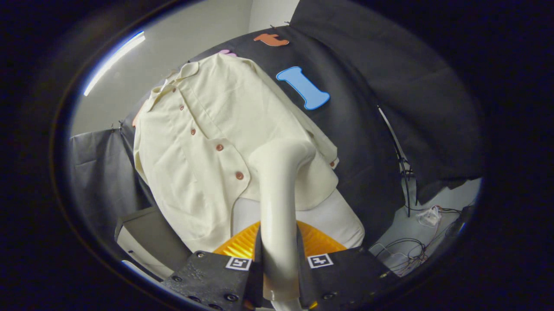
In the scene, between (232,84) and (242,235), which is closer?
(242,235)

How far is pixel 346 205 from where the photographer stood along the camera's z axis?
224mm

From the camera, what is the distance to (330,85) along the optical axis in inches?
24.57

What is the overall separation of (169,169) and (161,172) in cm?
3.3

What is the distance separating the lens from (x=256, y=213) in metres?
0.243

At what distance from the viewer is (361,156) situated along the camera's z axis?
2.016ft

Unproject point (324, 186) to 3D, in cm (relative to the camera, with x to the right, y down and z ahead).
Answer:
(7.6, 4.9, 23.0)

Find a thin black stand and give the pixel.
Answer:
(405,173)

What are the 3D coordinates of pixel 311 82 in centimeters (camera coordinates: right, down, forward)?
(17.1, -48.2, 63.5)

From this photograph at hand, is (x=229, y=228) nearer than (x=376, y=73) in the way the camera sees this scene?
Yes

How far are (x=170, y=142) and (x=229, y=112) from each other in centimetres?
16.7

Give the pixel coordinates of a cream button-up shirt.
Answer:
(207, 133)

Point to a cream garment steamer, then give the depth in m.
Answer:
(277, 202), 0.124 m

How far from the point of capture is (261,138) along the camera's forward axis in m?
0.257

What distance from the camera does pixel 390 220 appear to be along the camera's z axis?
0.604 m

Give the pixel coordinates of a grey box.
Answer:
(146,233)

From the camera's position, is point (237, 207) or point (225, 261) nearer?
point (225, 261)

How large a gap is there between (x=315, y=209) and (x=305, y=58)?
0.938 meters

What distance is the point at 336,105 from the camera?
621 mm

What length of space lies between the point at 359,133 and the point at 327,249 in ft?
2.245

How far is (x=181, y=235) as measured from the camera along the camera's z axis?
0.232 meters
